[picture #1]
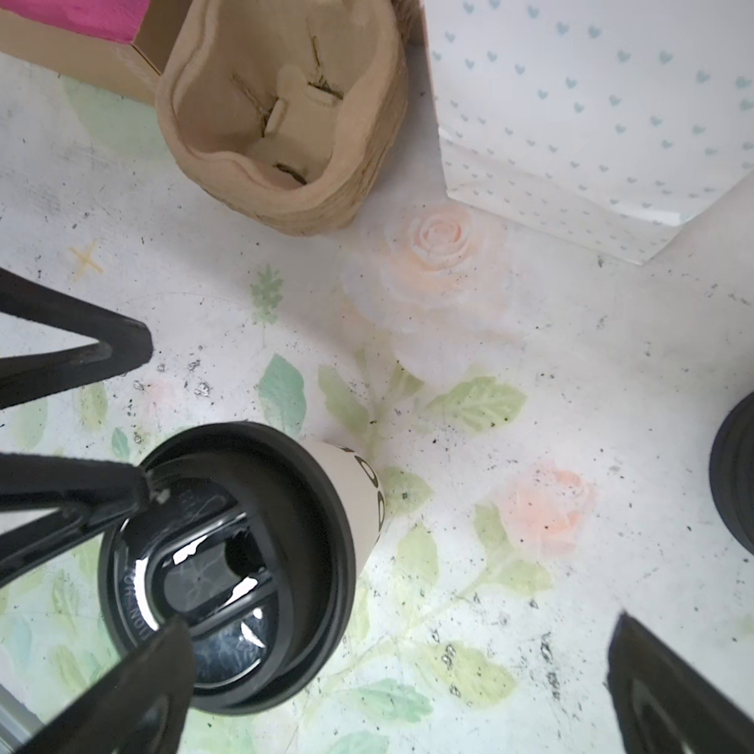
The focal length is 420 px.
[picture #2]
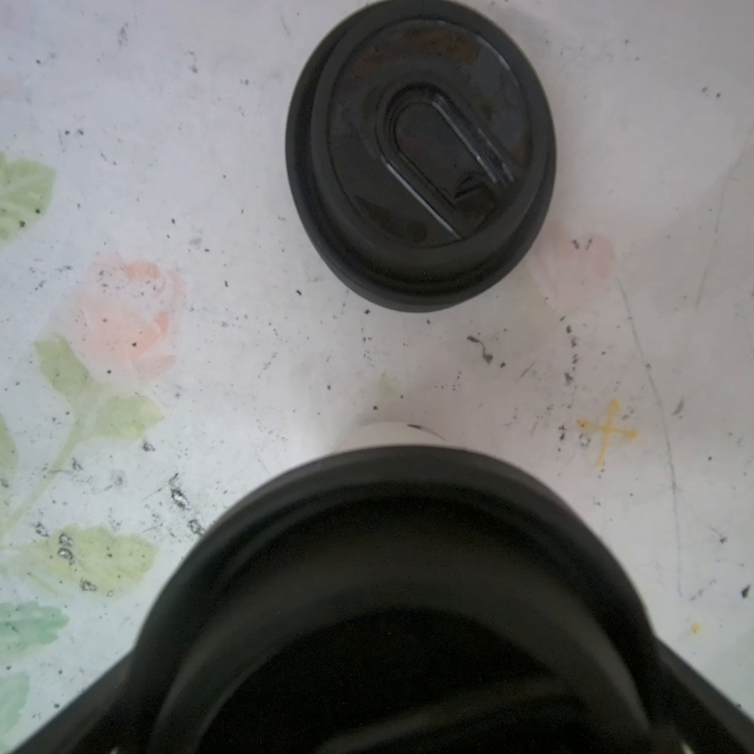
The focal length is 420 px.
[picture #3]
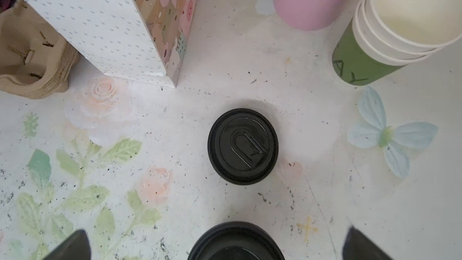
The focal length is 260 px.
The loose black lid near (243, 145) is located 219 millimeters from the end effector's fingertips.
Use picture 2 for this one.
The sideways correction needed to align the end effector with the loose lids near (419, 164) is 8 millimeters to the right.
